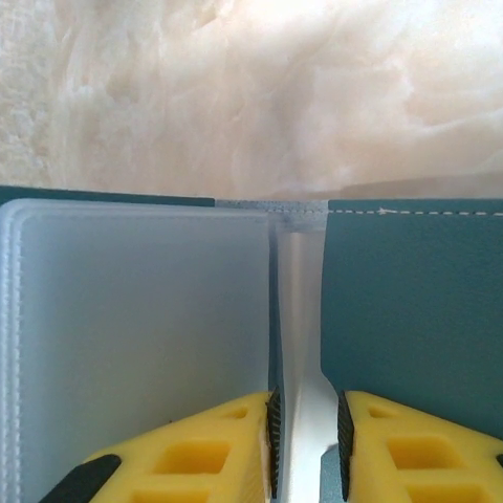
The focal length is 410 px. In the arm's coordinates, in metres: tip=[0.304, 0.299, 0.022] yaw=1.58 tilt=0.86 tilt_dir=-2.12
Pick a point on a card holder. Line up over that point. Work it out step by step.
Card holder: at (465, 345)
Spot straight below the gripper: (338, 399)
Gap right in the image ≈ 0.033 m
Gap up in the image ≈ 0.020 m
Image right, in the arm's axes = (cos(yaw), sin(yaw)) = (cos(1.58), sin(1.58)) = (-0.009, 1.000)
Image up, in the arm's axes = (-sin(yaw), cos(yaw)) = (-1.000, -0.009)
Move = gap right * image right + gap up * image up = 0.033 * (-0.009, 1.000) + 0.020 * (-1.000, -0.009) = (-0.020, 0.033) m
Target = tip + move = (0.304, 0.299) + (-0.020, 0.033) = (0.284, 0.332) m
Distance to move = sqrt((-0.020)^2 + 0.033^2) = 0.039 m
Lined up to begin with (within 0.02 m)? 0.039 >= 0.02, so no
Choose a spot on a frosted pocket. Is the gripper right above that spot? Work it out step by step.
Frosted pocket: at (130, 334)
Spot straight below the gripper: (338, 399)
Gap right in the image ≈ -0.015 m
Gap up in the image ≈ 0.021 m
Image right, in the arm's axes = (cos(yaw), sin(yaw)) = (cos(1.58), sin(1.58)) = (-0.009, 1.000)
Image up, in the arm's axes = (-sin(yaw), cos(yaw)) = (-1.000, -0.009)
Move = gap right * image right + gap up * image up = -0.015 * (-0.009, 1.000) + 0.021 * (-1.000, -0.009) = (-0.021, -0.015) m
Target = tip + move = (0.304, 0.299) + (-0.021, -0.015) = (0.283, 0.284) m
Distance to move = sqrt((-0.021)^2 + (-0.015)^2) = 0.026 m
Lined up (within 0.02 m)? 0.026 >= 0.02, so no
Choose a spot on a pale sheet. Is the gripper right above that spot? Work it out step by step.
Pale sheet: at (304, 315)
Spot straight below the gripper: (338, 399)
Gap right in the image ≈ -0.011 m
Gap up in the image ≈ 0.019 m
Image right, in the arm's axes = (cos(yaw), sin(yaw)) = (cos(1.58), sin(1.58)) = (-0.009, 1.000)
Image up, in the arm's axes = (-sin(yaw), cos(yaw)) = (-1.000, -0.009)
Move = gap right * image right + gap up * image up = -0.011 * (-0.009, 1.000) + 0.019 * (-1.000, -0.009) = (-0.019, -0.011) m
Target = tip + move = (0.304, 0.299) + (-0.019, -0.011) = (0.285, 0.288) m
Distance to move = sqrt((-0.019)^2 + (-0.011)^2) = 0.022 m
Lined up (within 0.02 m)? 0.022 >= 0.02, so no
